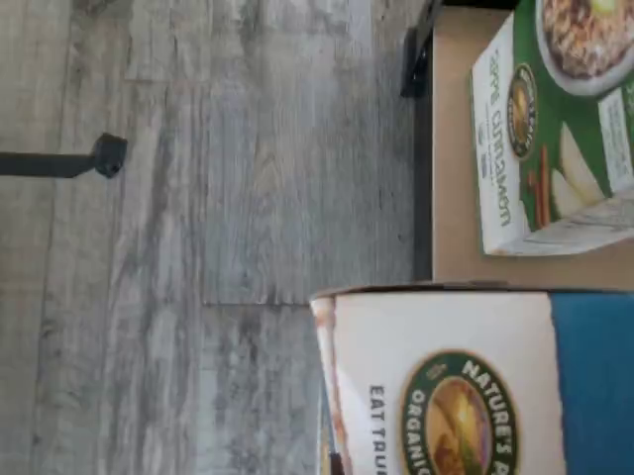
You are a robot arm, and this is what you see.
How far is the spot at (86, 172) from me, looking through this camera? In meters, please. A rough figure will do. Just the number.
0.47
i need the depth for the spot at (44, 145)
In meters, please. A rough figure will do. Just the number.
0.47
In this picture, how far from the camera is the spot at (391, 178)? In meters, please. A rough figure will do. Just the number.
0.47
